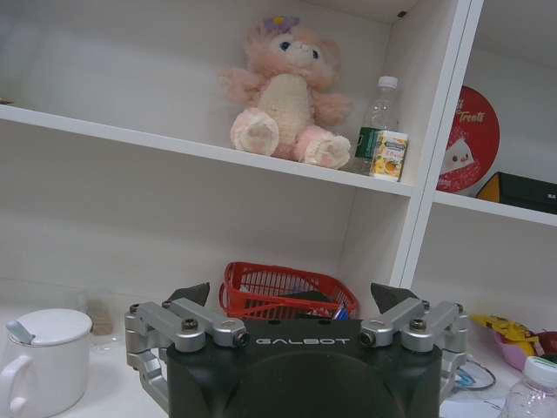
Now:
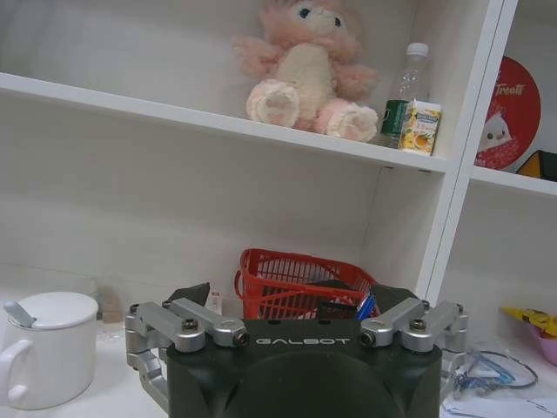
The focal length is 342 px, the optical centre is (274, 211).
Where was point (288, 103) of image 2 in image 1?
[269, 133]
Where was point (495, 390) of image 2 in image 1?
[457, 392]
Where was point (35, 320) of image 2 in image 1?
[34, 336]
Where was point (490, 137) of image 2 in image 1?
[455, 159]
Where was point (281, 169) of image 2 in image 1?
[264, 187]
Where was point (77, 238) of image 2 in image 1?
[66, 252]
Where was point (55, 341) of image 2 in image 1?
[53, 356]
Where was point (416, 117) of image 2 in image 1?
[385, 145]
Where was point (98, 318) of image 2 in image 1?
[90, 331]
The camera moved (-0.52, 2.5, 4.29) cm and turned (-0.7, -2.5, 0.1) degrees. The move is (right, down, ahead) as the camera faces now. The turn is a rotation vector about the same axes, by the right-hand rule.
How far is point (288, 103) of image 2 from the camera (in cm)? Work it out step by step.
Match in image 1: (269, 133)
Lens distortion: small
Without the rotation = (269, 133) rotated by (0.7, 2.5, -0.1) degrees = (284, 129)
Shift in y = 129 - 103 = 26 px
Pixels from centre = 129 - 211 = -82 px
Depth = (focal length · move down - pixels from centre · move ahead) / shift = (342 · 2.5 - (-82) · 4.29) / 26 = (855 - (-351.78)) / 26 = 1206.78 / 26 = 46.4 cm
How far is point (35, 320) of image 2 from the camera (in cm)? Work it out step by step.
Match in image 1: (34, 336)
Lens distortion: small
Without the rotation = (34, 336) rotated by (0.7, 2.5, -0.1) degrees = (57, 328)
Shift in x = 57 - 35 = 22 px
Pixels from centre = 57 - 274 = -217 px
Depth = (focal length · move right - pixels from centre · move ahead) / shift = (342 · (-0.52) - (-217) · 4.29) / 22 = (-177.84 - (-930.93)) / 22 = 753.09 / 22 = 34.2 cm
